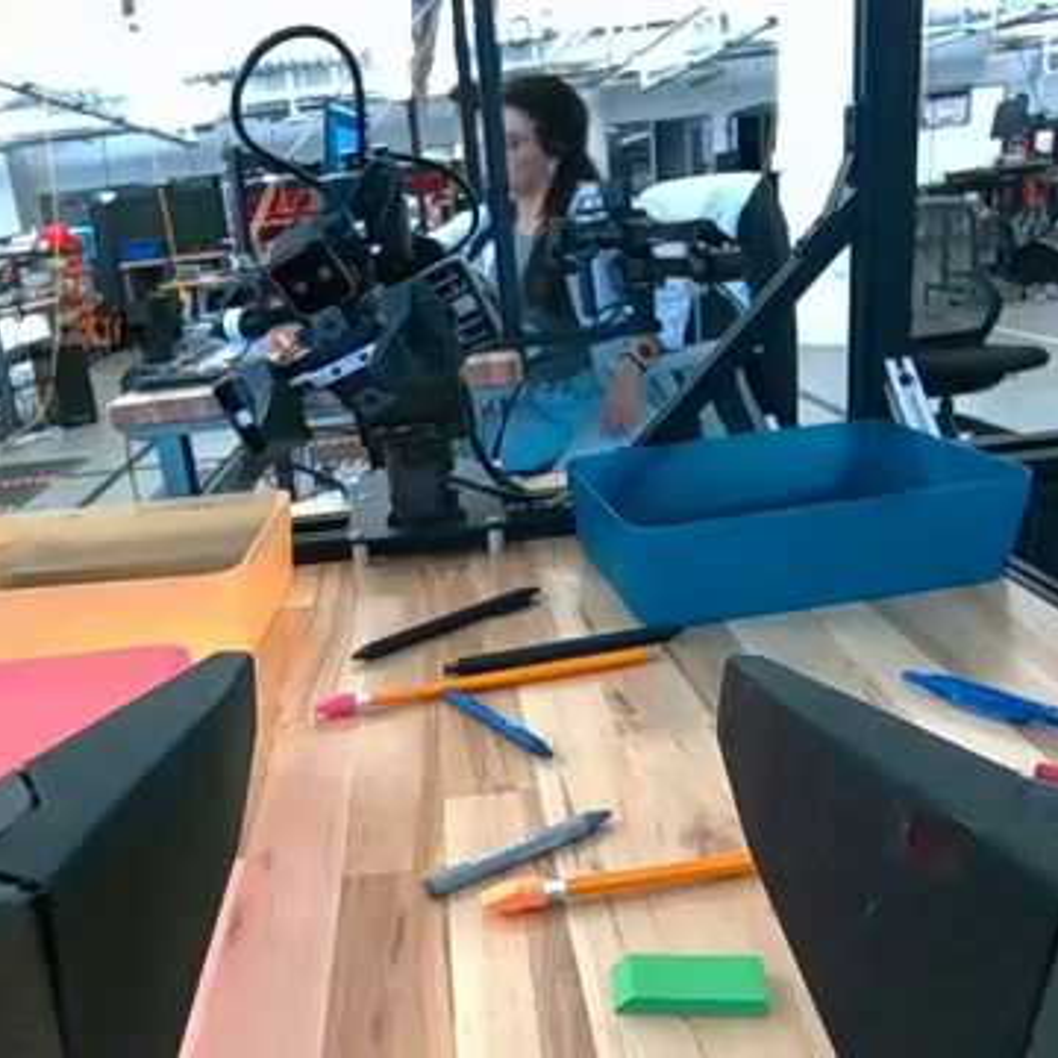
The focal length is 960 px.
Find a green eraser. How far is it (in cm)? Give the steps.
Pixel: (677, 985)
Endpoints: (612, 985), (765, 985)
Span in pixels = 765 - 612 = 153 px
Physical span ≈ 4.9 cm
Depth = focal length * physical span / span in pixels = 960 * 4.9 / 153 = 30.7 cm
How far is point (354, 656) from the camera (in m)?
0.593
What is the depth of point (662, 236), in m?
1.786
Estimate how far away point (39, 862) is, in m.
0.061
